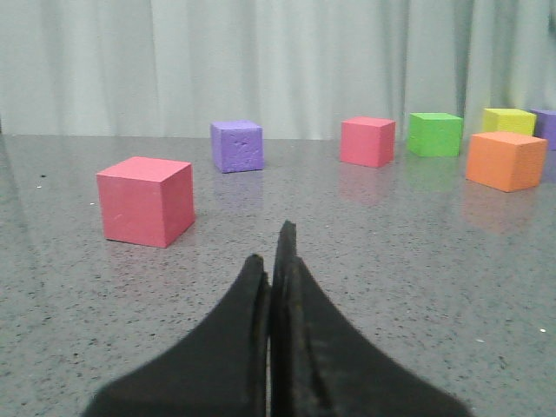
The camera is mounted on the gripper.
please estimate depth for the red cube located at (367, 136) About 605 millimetres.
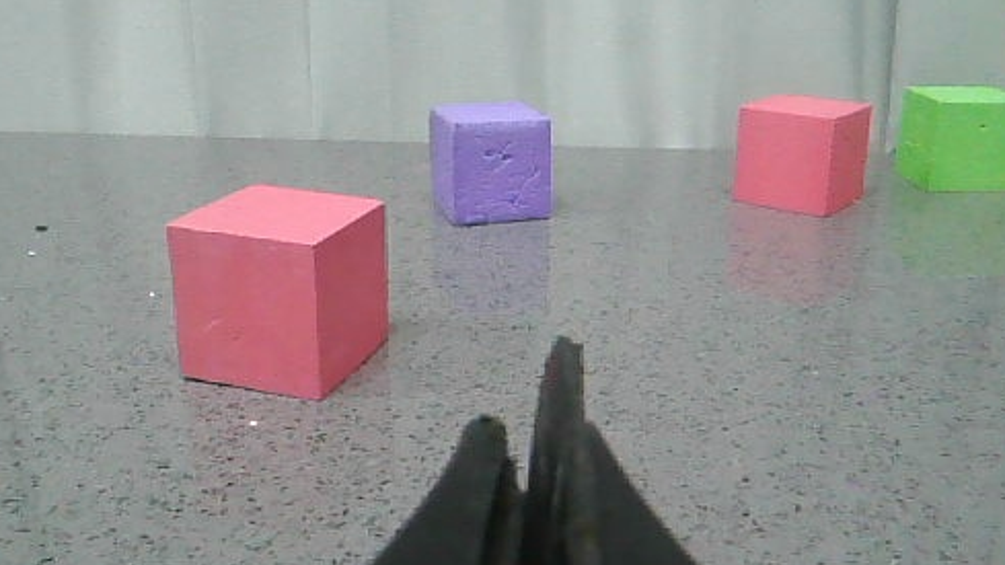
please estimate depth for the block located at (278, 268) About 358 millimetres.
